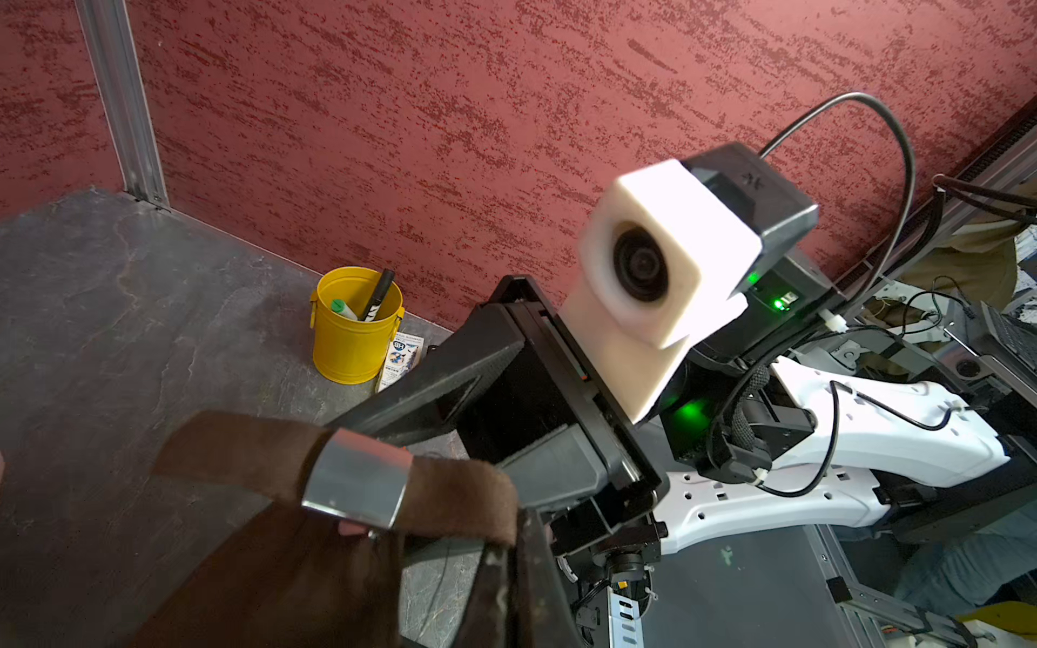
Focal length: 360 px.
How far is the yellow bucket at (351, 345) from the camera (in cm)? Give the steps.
True size ≈ 14.2 cm
Edges: (326, 377), (372, 270)
Size in the image = √((372 - 326)² + (377 - 270)²) = 116 px
Distance from the camera = focal length × true size / size in the image = 360 × 14.2 / 116 = 44.1 cm
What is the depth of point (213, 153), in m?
0.548
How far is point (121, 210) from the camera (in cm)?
51.3
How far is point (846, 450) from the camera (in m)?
0.253
